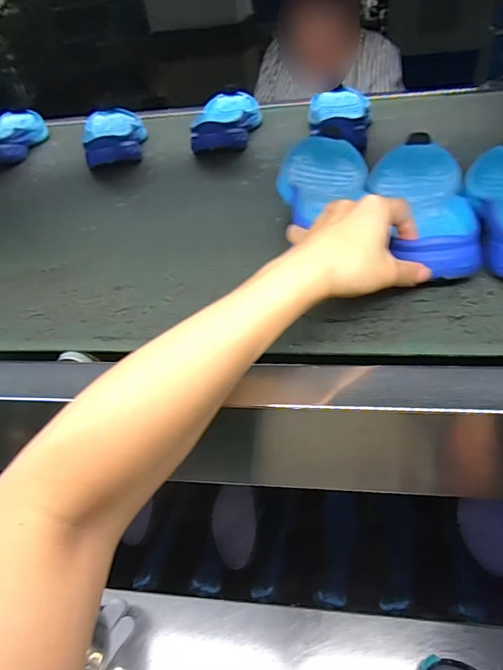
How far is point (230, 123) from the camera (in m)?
0.681
